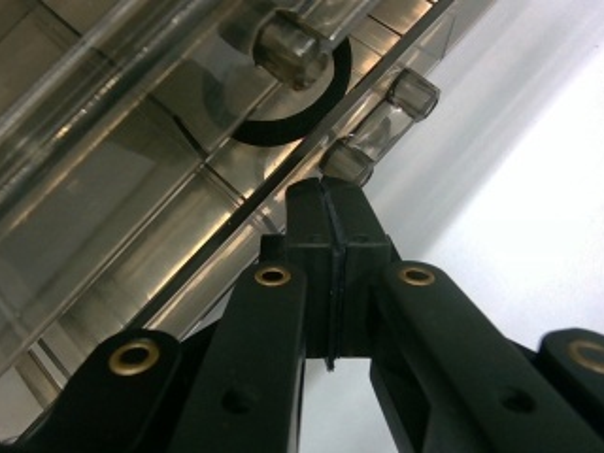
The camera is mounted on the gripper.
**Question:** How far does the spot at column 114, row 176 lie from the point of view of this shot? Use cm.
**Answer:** 7.0 centimetres

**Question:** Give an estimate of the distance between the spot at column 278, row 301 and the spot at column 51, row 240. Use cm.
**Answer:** 4.1 centimetres

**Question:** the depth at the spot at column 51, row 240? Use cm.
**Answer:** 6.9 centimetres

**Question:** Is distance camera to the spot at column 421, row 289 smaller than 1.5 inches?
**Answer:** no

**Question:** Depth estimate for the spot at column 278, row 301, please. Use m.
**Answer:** 0.071 metres

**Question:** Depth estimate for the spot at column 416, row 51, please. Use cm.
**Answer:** 13.0 centimetres

